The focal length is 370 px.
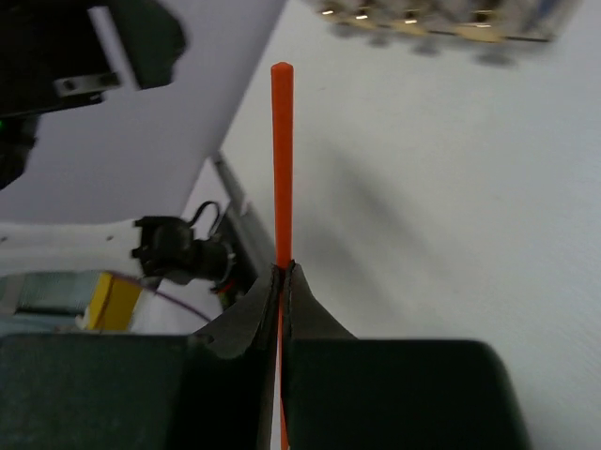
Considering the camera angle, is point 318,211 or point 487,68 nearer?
point 487,68

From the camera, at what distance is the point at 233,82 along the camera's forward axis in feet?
2.409

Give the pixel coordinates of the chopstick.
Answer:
(283,158)

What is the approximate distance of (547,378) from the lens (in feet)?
0.743

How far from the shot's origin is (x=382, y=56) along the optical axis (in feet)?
1.364

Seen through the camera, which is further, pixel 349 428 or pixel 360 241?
pixel 360 241

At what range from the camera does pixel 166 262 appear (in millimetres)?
494

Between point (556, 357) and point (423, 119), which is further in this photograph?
point (423, 119)

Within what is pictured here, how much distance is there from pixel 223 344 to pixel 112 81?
216mm

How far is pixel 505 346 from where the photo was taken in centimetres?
25.0

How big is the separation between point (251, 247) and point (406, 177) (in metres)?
0.292

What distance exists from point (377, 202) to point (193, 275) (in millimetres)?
297

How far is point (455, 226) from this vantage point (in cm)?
29.9

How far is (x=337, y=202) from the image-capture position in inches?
16.76

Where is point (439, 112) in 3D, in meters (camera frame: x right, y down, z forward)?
(0.127, -0.108, 0.336)

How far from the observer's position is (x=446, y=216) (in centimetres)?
30.8

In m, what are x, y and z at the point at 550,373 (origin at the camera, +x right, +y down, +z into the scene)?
(0.155, 0.089, 0.225)

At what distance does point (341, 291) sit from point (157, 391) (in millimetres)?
367
